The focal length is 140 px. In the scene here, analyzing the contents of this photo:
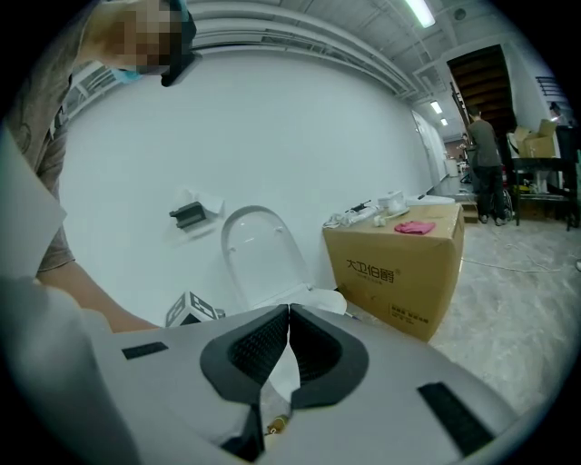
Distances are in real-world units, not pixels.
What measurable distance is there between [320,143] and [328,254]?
0.916 meters

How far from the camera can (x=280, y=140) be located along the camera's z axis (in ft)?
2.820

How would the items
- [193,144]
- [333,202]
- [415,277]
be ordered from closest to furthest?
[415,277] < [193,144] < [333,202]

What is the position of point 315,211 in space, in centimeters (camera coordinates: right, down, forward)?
(19.0, -17.8, 101.4)

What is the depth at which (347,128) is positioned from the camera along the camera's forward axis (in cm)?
108.9

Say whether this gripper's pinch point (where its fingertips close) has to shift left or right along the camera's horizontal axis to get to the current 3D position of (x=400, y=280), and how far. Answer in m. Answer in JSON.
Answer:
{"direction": "right", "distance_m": 0.548}

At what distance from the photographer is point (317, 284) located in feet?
3.570

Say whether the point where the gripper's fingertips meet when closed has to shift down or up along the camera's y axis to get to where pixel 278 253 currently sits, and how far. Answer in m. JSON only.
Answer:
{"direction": "down", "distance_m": 0.048}

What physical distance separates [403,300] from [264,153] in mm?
1201

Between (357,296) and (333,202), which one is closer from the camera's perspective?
(357,296)

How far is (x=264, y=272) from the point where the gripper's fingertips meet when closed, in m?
0.609

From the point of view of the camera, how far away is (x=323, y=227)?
103.8cm

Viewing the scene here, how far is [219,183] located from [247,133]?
40.0 cm

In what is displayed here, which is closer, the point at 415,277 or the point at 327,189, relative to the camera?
the point at 415,277

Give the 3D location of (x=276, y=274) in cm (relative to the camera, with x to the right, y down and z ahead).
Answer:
(-7.2, 21.0, 69.8)

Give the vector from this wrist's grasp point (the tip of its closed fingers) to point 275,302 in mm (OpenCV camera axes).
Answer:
(-68, 296, 551)

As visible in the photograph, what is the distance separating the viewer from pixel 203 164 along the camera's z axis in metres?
0.697

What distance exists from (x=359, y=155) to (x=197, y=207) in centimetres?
143.9

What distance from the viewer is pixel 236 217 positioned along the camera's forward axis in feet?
2.164

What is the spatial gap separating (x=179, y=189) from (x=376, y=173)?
69.29 inches

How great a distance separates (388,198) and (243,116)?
4.450 feet

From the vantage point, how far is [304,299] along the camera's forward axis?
0.655m

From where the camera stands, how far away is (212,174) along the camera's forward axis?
725 mm

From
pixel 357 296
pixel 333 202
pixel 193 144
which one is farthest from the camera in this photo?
pixel 333 202

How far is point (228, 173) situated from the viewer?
0.760 metres

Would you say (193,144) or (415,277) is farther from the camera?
(193,144)

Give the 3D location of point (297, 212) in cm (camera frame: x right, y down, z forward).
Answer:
(5.0, -15.4, 95.9)
